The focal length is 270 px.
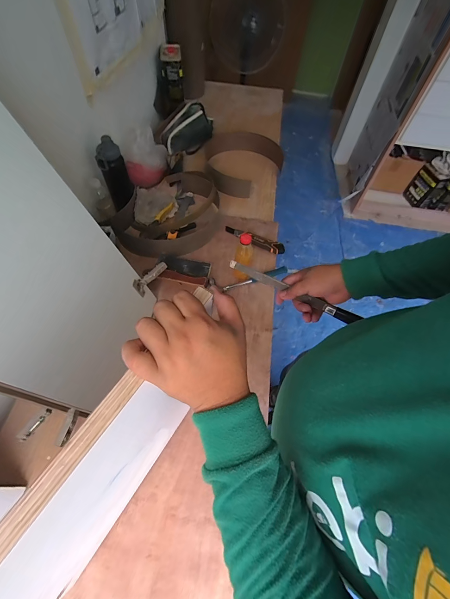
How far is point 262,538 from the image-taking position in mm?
225

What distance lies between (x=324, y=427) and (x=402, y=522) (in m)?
0.092

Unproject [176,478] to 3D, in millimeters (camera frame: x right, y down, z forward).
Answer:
(-107, 397, 608)

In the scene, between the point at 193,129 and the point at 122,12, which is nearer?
the point at 122,12

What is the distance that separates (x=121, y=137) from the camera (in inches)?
37.58

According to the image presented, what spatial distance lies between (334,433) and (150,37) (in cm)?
146.6

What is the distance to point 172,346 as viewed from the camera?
249 millimetres

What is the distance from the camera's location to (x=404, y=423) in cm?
19.7

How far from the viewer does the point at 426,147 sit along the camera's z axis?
5.024ft

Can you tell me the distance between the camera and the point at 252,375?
72.4cm

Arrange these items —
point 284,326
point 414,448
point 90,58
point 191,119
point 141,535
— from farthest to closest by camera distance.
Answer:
point 284,326
point 191,119
point 90,58
point 141,535
point 414,448

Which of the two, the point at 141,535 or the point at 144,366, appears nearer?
the point at 144,366

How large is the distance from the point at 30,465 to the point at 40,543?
0.757ft

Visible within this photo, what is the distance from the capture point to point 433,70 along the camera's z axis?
3.879ft

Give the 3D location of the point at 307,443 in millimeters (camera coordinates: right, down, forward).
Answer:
(82, 144, 275)

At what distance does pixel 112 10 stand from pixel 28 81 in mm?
359

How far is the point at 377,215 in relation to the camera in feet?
6.155

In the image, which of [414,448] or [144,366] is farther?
[144,366]

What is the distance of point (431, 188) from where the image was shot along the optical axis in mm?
1674

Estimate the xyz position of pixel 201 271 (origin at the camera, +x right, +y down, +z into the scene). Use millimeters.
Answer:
(-74, -90, 862)

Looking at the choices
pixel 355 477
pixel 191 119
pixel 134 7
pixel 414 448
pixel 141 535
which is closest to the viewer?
pixel 414 448

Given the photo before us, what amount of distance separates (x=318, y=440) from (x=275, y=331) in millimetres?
1243

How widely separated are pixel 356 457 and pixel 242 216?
98.3cm
